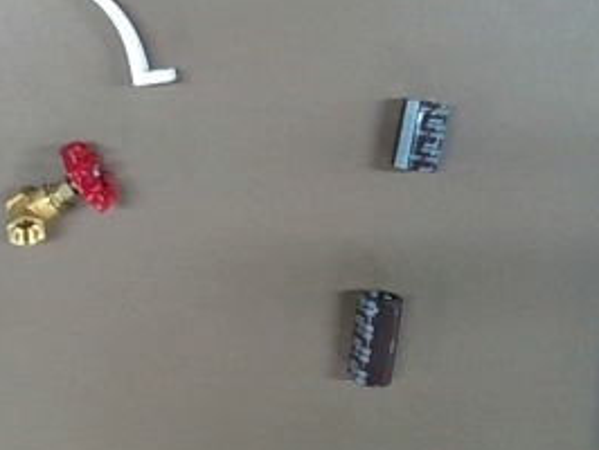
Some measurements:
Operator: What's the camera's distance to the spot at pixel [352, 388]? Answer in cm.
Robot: 64.8 cm
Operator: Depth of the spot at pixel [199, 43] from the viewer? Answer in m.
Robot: 0.584 m
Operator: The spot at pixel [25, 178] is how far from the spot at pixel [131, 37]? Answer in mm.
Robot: 124 mm
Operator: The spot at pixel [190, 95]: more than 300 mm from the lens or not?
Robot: yes
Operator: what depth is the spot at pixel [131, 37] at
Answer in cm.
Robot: 55.3 cm
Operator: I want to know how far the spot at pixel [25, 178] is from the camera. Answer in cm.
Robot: 58.3 cm
